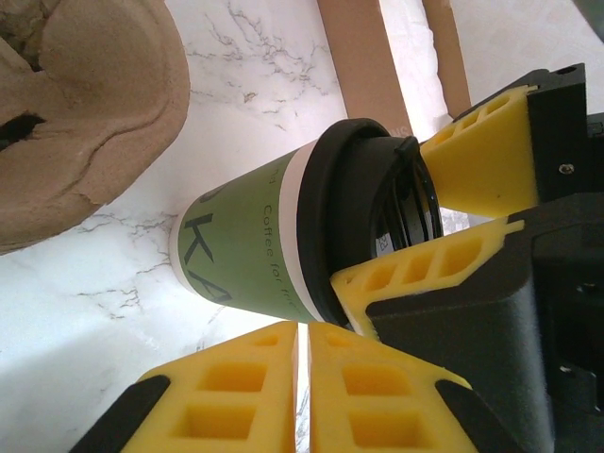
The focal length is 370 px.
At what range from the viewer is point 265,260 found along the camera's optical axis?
0.448 ft

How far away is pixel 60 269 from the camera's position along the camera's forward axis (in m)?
0.160

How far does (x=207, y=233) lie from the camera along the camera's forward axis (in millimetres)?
169

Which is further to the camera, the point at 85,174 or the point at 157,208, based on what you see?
the point at 157,208

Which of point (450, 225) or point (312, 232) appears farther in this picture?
point (450, 225)

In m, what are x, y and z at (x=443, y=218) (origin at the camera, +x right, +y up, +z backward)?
(0.183, 0.008, -0.475)

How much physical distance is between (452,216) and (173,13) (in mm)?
396

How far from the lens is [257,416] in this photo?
0.176 feet

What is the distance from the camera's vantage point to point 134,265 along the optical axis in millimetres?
184

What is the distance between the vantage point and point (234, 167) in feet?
0.786

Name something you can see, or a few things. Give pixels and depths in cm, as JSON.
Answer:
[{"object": "takeout coffee", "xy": [250, 241], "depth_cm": 14.2}]

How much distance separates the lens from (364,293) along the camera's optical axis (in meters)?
0.098

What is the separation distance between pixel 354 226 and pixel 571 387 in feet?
0.213

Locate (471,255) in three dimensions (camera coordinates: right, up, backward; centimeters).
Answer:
(3.8, -0.7, -8.3)

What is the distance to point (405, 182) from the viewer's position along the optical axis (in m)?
0.129

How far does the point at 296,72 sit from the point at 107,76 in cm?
19.3

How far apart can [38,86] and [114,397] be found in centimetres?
13.6

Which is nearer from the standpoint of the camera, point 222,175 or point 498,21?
point 222,175
